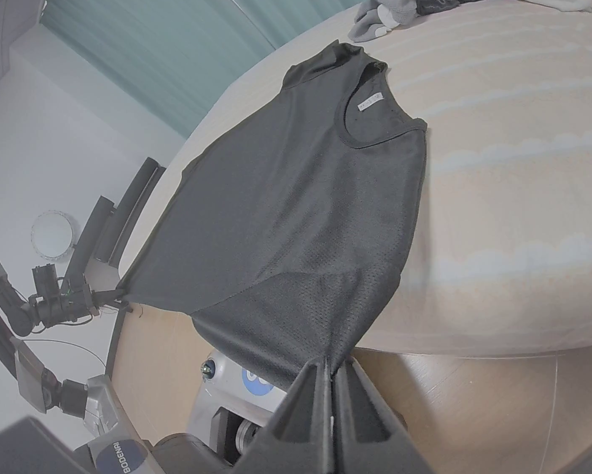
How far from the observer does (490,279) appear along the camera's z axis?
0.092 meters

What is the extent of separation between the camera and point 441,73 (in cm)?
17.9

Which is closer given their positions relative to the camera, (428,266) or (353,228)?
(428,266)

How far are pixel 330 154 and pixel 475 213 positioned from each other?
140 millimetres

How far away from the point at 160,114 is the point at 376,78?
108.72 inches

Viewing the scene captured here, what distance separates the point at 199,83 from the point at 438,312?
2.322 m

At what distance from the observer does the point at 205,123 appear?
1.015 metres

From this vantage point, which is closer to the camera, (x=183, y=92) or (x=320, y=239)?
(x=320, y=239)

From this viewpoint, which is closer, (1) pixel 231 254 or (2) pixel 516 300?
(2) pixel 516 300

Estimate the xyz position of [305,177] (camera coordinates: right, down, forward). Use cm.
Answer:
(0.9, -5.9, 21.1)

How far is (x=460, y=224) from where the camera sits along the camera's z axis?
112mm

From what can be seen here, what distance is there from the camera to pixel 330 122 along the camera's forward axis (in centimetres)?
23.1

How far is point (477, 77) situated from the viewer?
14.6 cm

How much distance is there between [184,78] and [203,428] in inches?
93.50

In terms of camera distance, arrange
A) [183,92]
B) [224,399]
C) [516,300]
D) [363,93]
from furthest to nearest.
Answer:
[183,92], [224,399], [363,93], [516,300]

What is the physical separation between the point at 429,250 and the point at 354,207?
0.063 m

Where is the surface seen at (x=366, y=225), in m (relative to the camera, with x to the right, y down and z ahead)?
(0.048, -0.008, 0.145)

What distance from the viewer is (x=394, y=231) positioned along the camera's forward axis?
0.128 metres

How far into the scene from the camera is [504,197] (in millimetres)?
97

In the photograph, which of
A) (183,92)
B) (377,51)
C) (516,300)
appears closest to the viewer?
(516,300)

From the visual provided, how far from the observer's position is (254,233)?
230 mm

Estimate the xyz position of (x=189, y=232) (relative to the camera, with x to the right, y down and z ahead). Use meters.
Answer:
(-0.175, -0.008, 0.346)

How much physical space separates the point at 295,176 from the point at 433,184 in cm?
13.2
